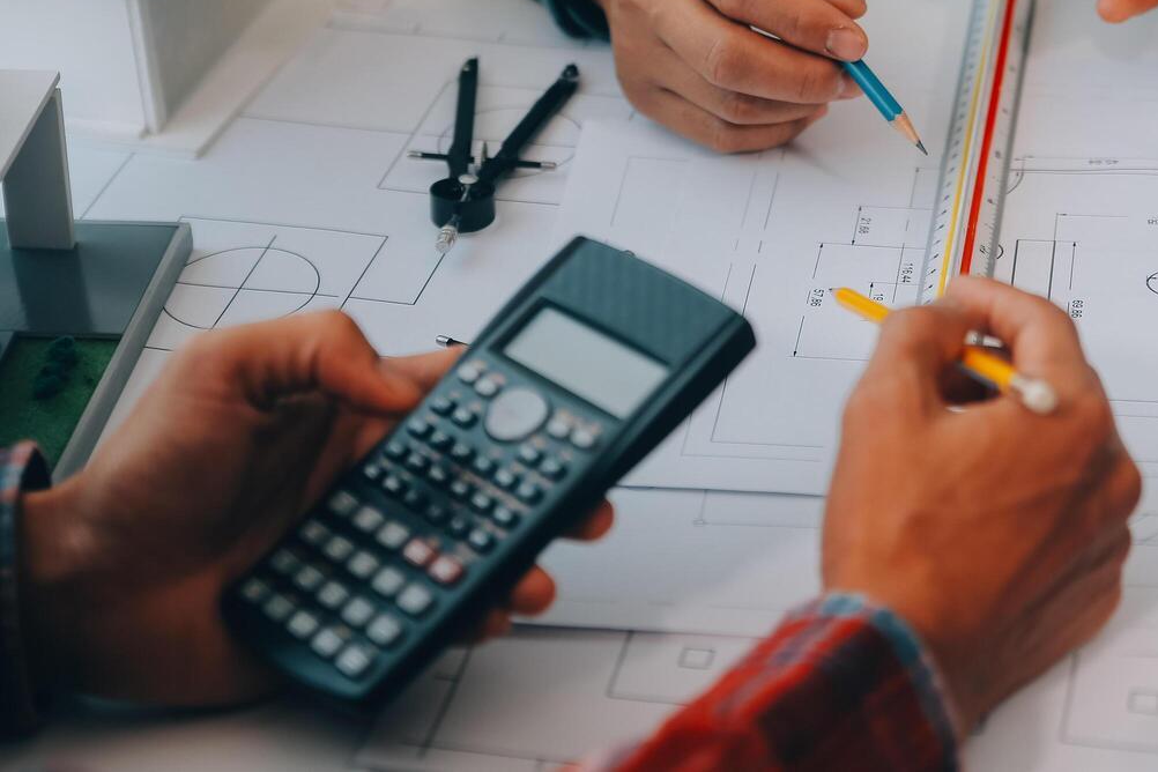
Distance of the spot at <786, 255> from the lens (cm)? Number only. 88.7
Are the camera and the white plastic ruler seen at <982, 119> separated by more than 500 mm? yes
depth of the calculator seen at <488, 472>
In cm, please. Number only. 73.3
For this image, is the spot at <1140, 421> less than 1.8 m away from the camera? yes
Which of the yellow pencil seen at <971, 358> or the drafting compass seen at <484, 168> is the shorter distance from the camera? yellow pencil
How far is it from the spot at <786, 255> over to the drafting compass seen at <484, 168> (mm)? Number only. 121
